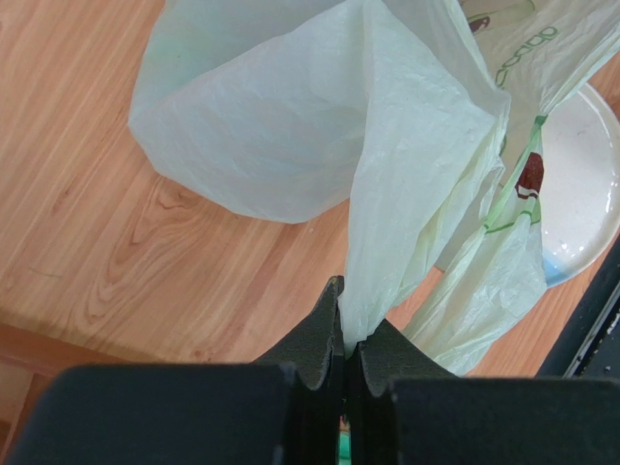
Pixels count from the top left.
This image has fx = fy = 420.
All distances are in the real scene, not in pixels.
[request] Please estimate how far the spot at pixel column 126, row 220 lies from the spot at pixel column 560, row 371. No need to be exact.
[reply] roughly 42 cm
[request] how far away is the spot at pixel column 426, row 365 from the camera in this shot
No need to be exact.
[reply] roughly 8 cm
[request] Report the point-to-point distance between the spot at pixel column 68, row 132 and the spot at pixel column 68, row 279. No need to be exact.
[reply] roughly 12 cm
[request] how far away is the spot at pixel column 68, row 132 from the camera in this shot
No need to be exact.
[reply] roughly 37 cm
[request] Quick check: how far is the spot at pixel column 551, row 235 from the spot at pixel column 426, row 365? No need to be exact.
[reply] roughly 35 cm
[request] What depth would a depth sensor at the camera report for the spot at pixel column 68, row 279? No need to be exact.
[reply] roughly 37 cm
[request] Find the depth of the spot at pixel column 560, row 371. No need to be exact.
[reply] roughly 38 cm
